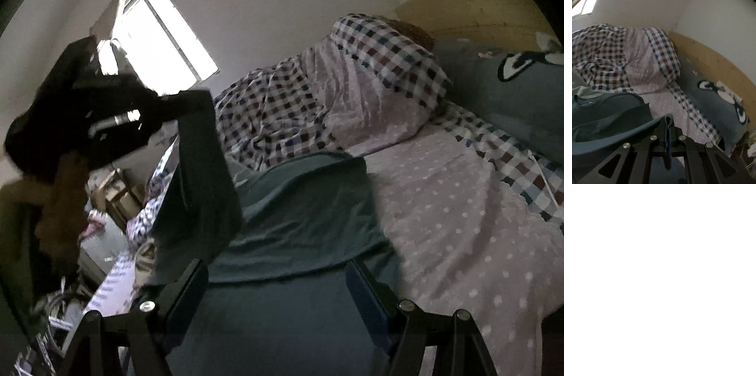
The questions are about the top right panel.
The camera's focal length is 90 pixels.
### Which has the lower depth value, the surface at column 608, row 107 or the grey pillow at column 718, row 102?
The surface at column 608, row 107.

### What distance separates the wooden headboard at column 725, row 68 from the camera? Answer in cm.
63.0 centimetres.

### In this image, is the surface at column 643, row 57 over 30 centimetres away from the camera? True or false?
True.

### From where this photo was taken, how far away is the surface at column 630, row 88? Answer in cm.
49.9 centimetres.

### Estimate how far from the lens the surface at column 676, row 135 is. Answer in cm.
8.1 centimetres.

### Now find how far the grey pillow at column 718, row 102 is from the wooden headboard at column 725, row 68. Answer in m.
0.392 metres.

